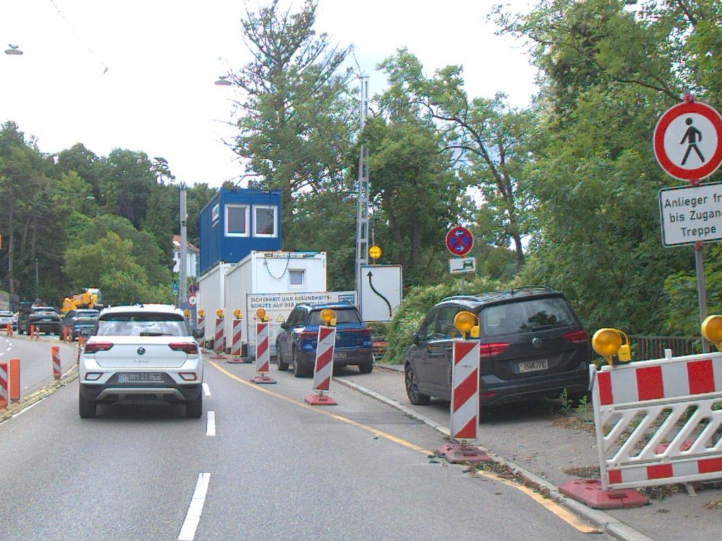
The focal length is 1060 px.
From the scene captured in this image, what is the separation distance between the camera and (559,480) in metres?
9.78

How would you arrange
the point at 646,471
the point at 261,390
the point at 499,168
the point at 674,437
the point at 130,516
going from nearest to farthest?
the point at 130,516 < the point at 646,471 < the point at 674,437 < the point at 261,390 < the point at 499,168

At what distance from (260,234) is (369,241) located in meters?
6.63

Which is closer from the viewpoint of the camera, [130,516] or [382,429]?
[130,516]

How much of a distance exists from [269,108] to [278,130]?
889cm

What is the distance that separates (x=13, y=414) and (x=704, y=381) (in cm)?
1019

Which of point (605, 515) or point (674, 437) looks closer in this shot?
point (605, 515)

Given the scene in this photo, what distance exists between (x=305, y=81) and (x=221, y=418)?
29927mm

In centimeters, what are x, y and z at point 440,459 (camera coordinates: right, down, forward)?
(83, 191, 1130)

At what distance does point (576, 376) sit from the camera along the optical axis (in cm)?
1412

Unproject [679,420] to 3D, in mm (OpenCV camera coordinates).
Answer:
(3663, 1651, 12606)

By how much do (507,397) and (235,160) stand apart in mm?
40940

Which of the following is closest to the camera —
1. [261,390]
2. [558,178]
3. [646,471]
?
[646,471]

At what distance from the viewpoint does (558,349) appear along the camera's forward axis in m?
14.2

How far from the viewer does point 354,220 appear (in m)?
38.8

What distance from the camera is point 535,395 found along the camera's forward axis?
14.1 m

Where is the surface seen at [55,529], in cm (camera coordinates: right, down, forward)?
(-218, 176, 737)

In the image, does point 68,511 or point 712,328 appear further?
point 712,328

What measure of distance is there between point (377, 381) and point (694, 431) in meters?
11.0

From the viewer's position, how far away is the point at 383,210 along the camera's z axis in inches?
1693

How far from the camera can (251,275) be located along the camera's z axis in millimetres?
34233

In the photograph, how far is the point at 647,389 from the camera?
8590 millimetres

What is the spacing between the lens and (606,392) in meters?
8.62
